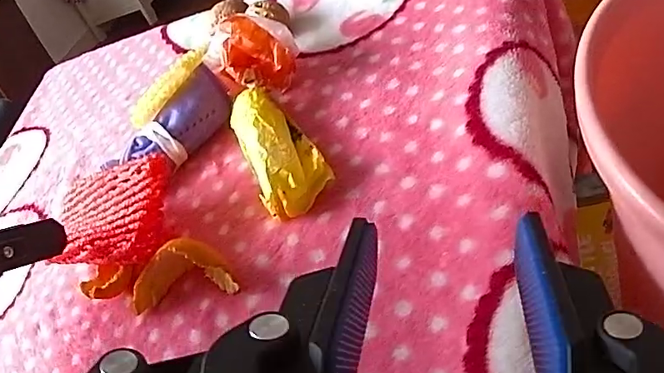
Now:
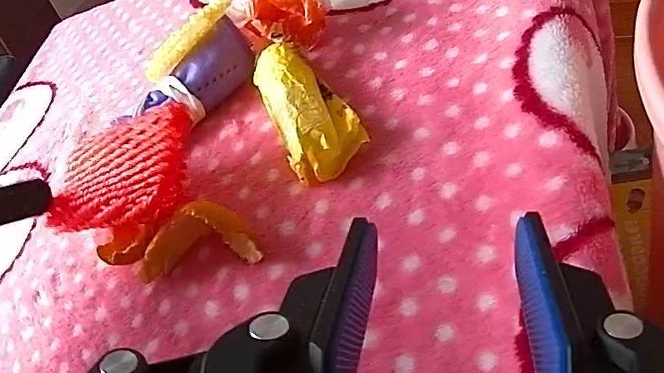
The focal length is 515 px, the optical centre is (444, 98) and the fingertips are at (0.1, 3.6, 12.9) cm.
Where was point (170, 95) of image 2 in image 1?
[154, 140]
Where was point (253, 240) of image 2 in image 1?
[230, 273]
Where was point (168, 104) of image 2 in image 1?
[152, 149]
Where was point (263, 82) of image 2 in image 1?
[238, 126]
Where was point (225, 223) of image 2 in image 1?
[205, 258]
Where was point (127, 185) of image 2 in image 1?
[116, 225]
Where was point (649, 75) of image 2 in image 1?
[586, 105]
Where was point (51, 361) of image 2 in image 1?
out of view
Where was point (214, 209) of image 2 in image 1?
[195, 245]
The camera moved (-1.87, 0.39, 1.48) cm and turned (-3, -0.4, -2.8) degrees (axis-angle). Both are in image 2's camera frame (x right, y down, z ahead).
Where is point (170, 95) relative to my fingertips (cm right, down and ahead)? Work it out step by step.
Same point in image 1: (154, 140)
Lens distortion: too large to triangulate
Depth ≈ 26.0 cm
Right of the camera ≈ -15.4 cm
Down from the camera ≈ -0.2 cm
Offset = (right, down, depth) - fingertips = (-15.4, -0.2, 26.0) - (0.1, 3.6, 12.9) = (-15.5, -3.8, 13.1) cm
Between the fingers? no
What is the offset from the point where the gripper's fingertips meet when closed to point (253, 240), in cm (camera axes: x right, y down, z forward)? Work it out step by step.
Same point in image 1: (230, 273)
Lens distortion: too large to triangulate
Depth ≈ 19.6 cm
Right of the camera ≈ -7.9 cm
Down from the camera ≈ 5.8 cm
Offset = (right, down, depth) - fingertips = (-7.9, 5.8, 19.6) - (0.1, 3.6, 12.9) = (-8.0, 2.2, 6.7) cm
Between the fingers? no
